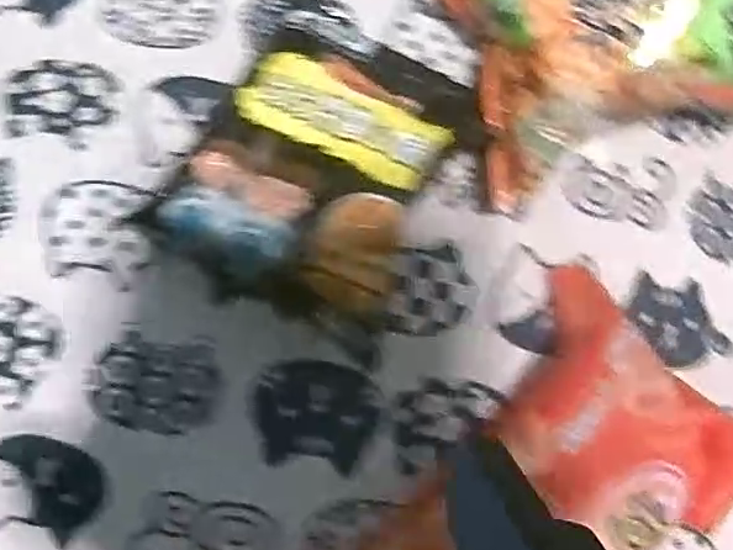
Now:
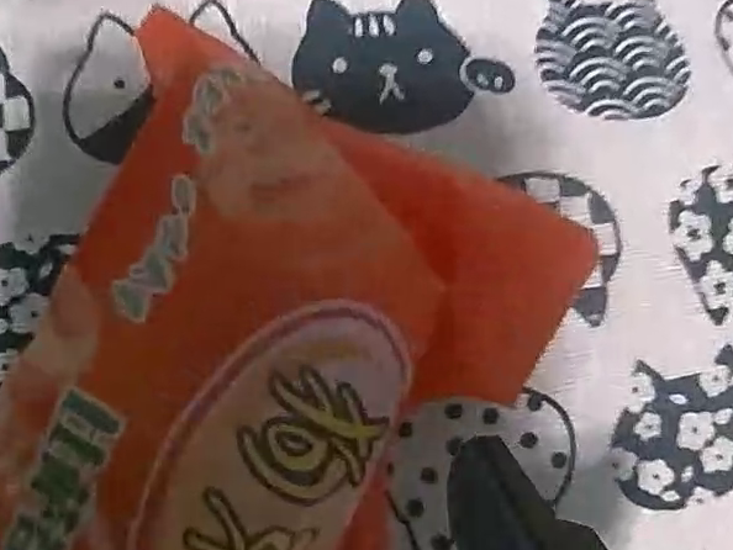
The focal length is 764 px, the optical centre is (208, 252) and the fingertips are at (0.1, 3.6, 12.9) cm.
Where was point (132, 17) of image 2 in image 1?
[543, 255]
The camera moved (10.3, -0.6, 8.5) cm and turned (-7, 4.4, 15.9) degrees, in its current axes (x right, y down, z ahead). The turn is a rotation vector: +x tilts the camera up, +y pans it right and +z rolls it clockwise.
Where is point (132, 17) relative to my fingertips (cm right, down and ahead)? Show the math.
Same point in image 1: (543, 255)
Lens distortion: too large to triangulate
Estimated depth ≈ 16.3 cm
Right of the camera ≈ -1.7 cm
Down from the camera ≈ -5.2 cm
Offset = (right, down, depth) - fingertips = (-1.7, -5.2, 16.3) - (0.1, 3.6, 12.9) = (-1.8, -8.8, 3.4) cm
Between the fingers? no
